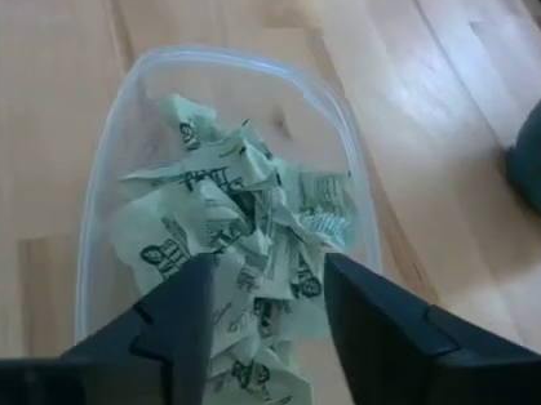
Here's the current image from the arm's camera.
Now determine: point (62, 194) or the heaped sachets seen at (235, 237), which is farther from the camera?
Point (62, 194)

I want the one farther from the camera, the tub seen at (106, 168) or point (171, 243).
The tub seen at (106, 168)

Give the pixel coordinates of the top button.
I can't find the top button in this picture.

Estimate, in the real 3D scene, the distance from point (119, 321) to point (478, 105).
Approx. 28.3 cm

